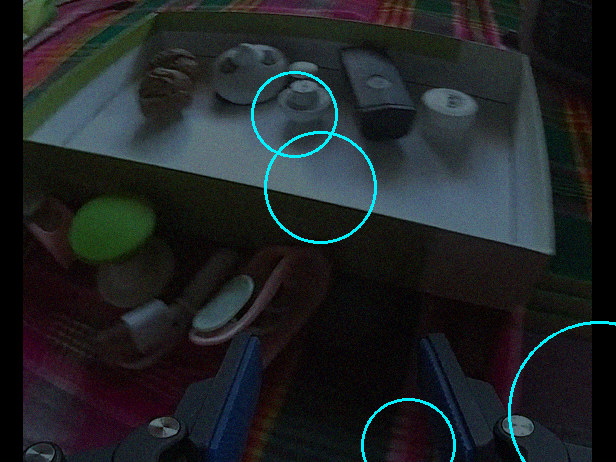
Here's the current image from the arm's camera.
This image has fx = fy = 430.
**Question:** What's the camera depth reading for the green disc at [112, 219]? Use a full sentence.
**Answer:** The green disc at [112, 219] sits 5.6 inches from the camera.

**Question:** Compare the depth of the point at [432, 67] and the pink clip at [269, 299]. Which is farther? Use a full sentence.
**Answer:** Seen from the camera, of the point at [432, 67] and the pink clip at [269, 299] the further one is the point at [432, 67].

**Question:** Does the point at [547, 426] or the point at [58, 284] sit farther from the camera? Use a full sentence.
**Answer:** Comparing the point at [58, 284] and the point at [547, 426], the more distant object is the point at [58, 284].

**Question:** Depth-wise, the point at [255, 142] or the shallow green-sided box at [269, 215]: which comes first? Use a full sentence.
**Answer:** Of the point at [255, 142] and the shallow green-sided box at [269, 215], nearest the camera position is the shallow green-sided box at [269, 215].

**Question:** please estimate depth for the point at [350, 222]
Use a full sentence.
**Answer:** The distance between the camera and the point at [350, 222] comes out to 5.2 inches.

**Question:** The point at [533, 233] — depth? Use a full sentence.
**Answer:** The z-distance from the camera to the point at [533, 233] is 5.4 inches.

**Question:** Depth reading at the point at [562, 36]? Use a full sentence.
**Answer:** The depth at the point at [562, 36] is 8.9 inches.

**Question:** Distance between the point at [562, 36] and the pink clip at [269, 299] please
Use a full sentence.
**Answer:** The direct distance between the point at [562, 36] and the pink clip at [269, 299] works out to 9.8 inches.

